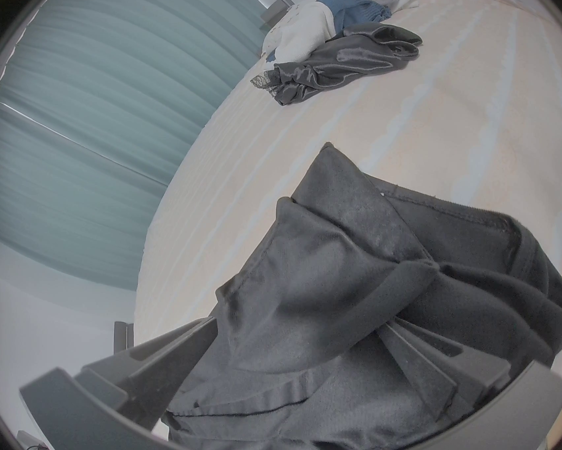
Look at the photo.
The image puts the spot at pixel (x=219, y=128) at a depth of 0.59 m.
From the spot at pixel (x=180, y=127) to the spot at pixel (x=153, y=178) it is 0.49 m.
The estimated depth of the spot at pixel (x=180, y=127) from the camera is 1.18 m.
